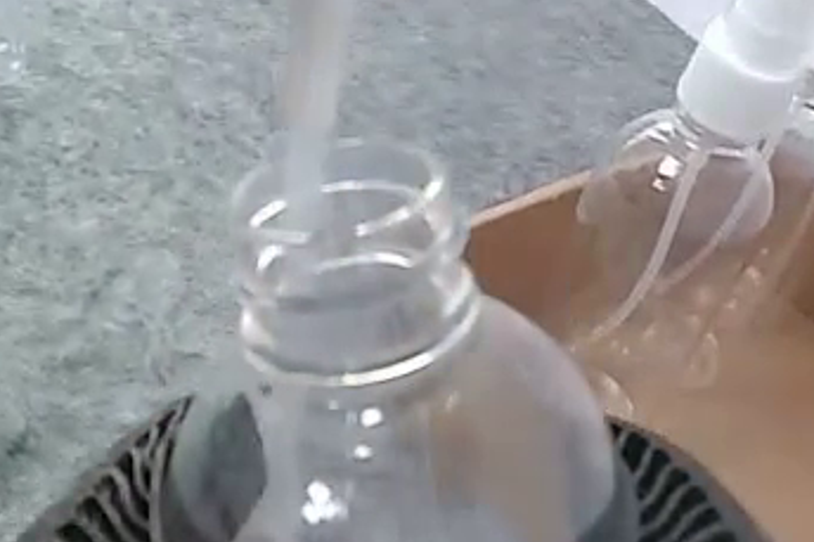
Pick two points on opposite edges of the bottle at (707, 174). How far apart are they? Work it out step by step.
Physical span ≈ 4.2 cm
Edge pixels: (615, 142), (771, 197)
Apparent span = √((771 - 615)² + (197 - 142)²) = 165 px
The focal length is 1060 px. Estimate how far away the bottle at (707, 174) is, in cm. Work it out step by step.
Depth = focal length · physical span / apparent span = 1060 · 4.2 / 165 = 27.0 cm
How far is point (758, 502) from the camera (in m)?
0.32
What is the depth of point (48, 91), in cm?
37.0
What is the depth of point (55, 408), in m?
0.27
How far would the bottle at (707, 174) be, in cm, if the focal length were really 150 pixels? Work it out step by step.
Depth = focal length · physical span / apparent span = 150 · 4.2 / 165 = 3.8 cm
